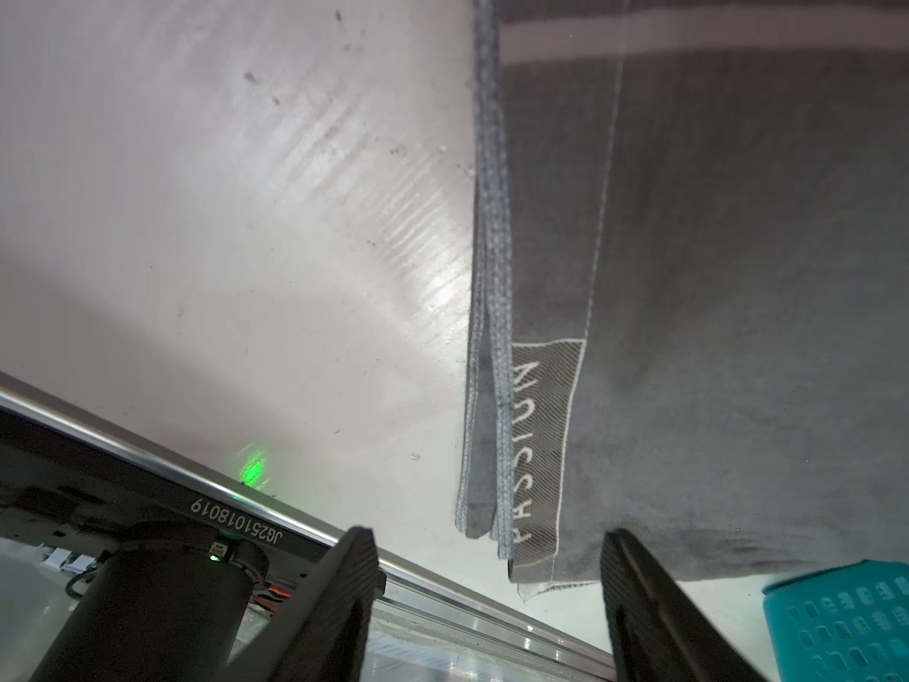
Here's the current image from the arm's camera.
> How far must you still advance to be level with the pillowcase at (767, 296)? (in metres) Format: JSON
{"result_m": 0.034}
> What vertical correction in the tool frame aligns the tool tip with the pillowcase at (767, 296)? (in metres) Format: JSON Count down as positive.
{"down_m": -0.050}
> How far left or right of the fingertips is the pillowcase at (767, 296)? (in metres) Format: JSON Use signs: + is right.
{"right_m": 0.076}
